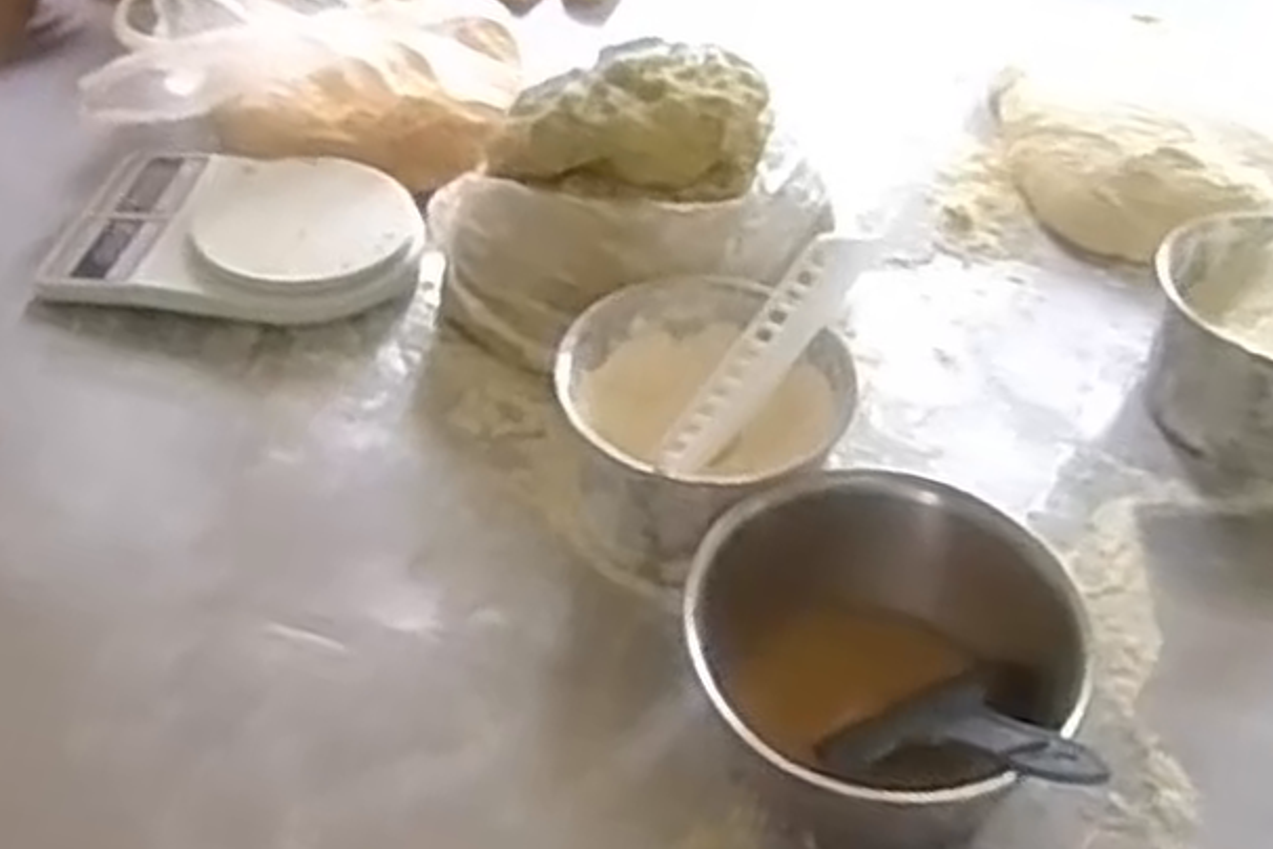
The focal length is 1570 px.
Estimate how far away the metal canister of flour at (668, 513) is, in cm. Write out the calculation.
Edge pixels: (678, 276), (678, 589)
Physical size ≈ 16.5 cm
Size in pixels = 589 - 276 = 313 px
Distance from the camera = focal length · physical size / size in pixels = 1570 · 16.5 / 313 = 82.8 cm
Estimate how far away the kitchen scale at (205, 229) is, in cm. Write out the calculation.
Edge pixels: (63, 234), (425, 247)
Physical size ≈ 22.7 cm
Size in pixels = √((425 - 63)² + (247 - 234)²) = 362 px
Distance from the camera = focal length · physical size / size in pixels = 1570 · 22.7 / 362 = 98.5 cm
